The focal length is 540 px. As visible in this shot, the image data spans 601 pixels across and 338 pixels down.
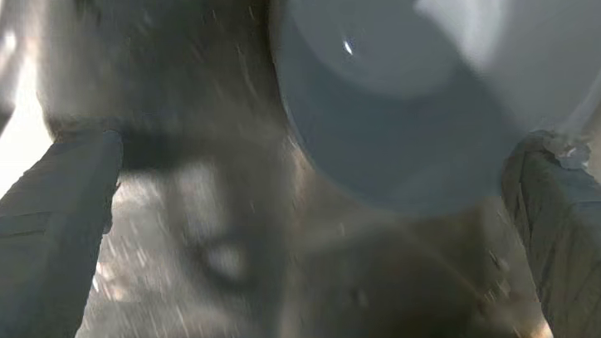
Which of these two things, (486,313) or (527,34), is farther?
(486,313)

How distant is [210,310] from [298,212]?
5.7cm

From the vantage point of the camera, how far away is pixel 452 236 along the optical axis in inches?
10.23

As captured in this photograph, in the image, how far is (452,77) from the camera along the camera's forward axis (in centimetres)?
21.6

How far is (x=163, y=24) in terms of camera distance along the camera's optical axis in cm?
17.6

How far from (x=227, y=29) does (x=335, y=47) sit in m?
0.041

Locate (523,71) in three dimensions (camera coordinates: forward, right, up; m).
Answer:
(0.206, 0.083, 0.037)

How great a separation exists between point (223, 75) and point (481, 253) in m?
0.161

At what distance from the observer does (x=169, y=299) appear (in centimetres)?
21.8

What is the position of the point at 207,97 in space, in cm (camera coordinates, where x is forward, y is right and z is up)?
(19.1, -3.4, 2.6)

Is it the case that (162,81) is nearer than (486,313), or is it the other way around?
(162,81)

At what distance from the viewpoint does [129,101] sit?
0.596ft

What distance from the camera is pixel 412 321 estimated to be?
0.274m

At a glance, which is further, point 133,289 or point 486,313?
point 486,313

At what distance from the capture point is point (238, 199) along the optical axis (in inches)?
8.29

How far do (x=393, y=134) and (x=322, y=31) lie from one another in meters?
0.047

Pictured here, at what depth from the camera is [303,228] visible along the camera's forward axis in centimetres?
22.7
